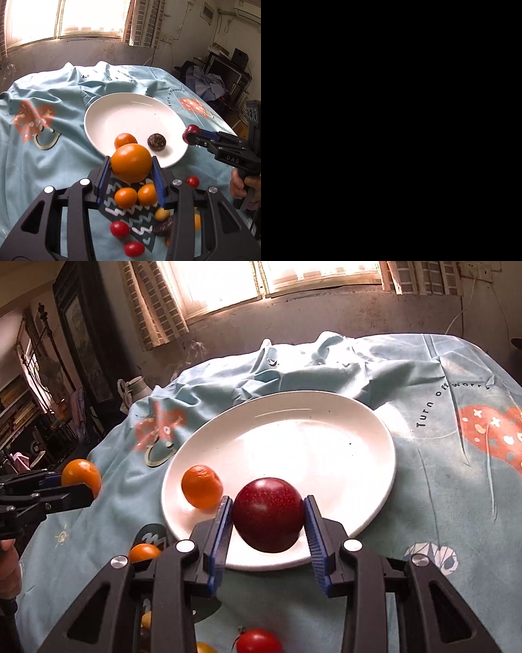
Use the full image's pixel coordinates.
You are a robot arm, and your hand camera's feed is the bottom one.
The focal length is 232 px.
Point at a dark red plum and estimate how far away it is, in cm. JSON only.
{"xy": [268, 514], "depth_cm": 10.5}
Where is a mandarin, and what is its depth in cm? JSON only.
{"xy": [201, 486], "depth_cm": 21.4}
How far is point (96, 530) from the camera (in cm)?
25.5
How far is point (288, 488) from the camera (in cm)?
11.6
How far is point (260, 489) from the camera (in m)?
0.11
